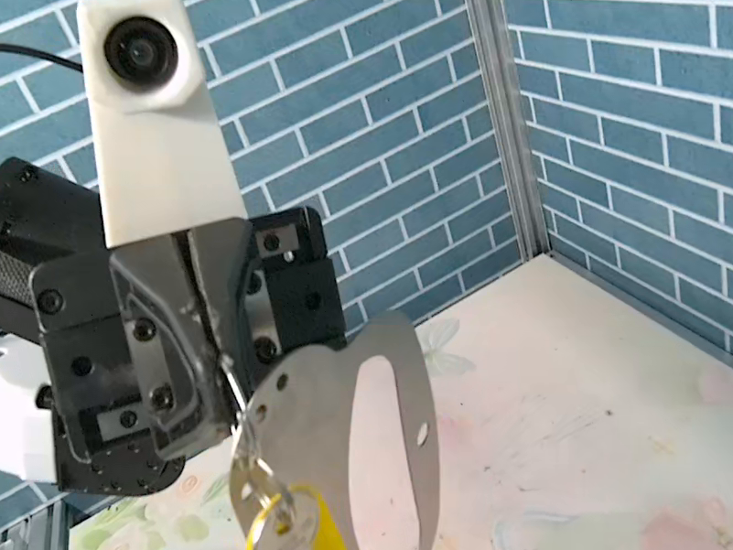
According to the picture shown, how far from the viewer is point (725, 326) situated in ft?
2.19

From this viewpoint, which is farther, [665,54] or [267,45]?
[267,45]

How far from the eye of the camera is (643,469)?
0.58 m

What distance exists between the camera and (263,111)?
716 millimetres

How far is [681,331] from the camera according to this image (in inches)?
27.94

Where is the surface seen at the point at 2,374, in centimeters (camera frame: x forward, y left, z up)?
(29.2, 17.3, -4.4)

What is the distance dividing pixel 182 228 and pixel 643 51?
53.4cm

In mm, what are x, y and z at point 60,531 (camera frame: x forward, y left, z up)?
(750, 369, -288)

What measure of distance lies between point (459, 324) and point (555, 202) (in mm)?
211

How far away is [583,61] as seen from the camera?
2.198 ft

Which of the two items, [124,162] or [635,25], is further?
[635,25]

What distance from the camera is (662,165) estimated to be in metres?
0.64

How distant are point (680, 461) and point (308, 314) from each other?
0.49 m

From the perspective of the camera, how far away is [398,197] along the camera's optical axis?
0.83 m

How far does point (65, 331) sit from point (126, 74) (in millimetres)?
76

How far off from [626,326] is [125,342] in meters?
0.65

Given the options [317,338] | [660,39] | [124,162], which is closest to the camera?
[124,162]

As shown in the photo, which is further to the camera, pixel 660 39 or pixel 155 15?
pixel 660 39

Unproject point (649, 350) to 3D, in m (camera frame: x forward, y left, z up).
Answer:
(0.688, -0.309, -0.076)

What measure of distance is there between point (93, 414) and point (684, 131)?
1.889 ft

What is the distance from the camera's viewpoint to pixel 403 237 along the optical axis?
0.86 meters

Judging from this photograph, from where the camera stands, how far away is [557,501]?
0.58 m

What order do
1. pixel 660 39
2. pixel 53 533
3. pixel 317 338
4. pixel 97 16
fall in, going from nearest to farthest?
pixel 97 16 → pixel 317 338 → pixel 660 39 → pixel 53 533
